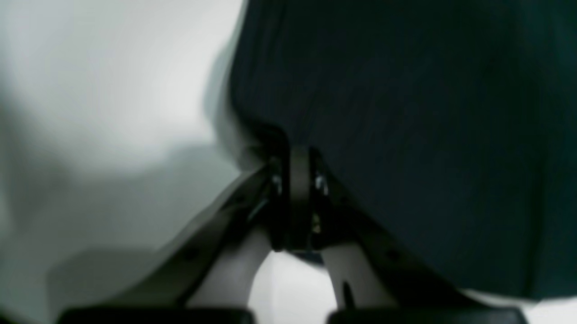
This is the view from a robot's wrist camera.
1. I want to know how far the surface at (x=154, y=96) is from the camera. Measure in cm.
About 14.5 centimetres.
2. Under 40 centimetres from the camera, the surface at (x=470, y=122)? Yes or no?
Yes.
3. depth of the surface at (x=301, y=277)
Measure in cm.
About 16.3 centimetres.
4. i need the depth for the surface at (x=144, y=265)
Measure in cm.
About 14.1 centimetres.
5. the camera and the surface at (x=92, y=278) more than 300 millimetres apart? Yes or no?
No.
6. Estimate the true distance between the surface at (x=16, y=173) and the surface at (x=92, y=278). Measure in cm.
About 7.0 centimetres.
